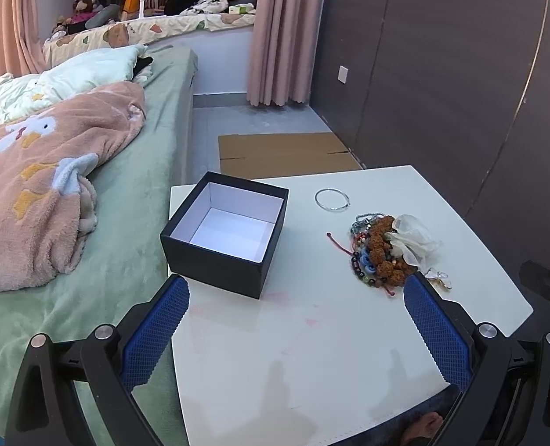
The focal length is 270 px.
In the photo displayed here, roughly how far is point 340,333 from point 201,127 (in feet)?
4.934

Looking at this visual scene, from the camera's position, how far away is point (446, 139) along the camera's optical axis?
29.33 inches

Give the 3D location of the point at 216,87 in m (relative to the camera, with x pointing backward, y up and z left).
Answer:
(-1.644, 0.907, 0.413)

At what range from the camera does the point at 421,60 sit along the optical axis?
0.754 m

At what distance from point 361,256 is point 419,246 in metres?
0.074

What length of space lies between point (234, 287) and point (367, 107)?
1.188 meters

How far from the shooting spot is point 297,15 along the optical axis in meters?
1.270

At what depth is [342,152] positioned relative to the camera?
138.6cm

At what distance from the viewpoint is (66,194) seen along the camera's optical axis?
0.954ft

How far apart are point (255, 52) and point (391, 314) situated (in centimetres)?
160.7

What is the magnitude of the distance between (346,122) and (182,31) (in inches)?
46.21

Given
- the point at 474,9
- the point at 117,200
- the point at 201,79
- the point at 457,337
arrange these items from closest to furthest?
the point at 457,337 → the point at 117,200 → the point at 474,9 → the point at 201,79

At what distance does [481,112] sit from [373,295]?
703mm

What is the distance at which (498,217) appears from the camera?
58.2 centimetres

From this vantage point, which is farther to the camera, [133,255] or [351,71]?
[351,71]

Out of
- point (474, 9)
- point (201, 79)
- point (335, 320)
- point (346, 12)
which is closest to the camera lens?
point (335, 320)

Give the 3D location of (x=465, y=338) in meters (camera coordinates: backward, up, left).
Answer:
(-0.060, -0.036, -0.055)

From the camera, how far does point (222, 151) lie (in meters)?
1.309

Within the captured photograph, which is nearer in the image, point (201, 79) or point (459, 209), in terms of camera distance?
point (459, 209)

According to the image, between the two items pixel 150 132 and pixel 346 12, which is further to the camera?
pixel 346 12

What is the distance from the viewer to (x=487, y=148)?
0.586 meters

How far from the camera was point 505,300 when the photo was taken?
0.262 metres

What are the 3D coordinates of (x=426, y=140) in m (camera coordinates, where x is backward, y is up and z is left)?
(-0.835, 0.294, -0.547)
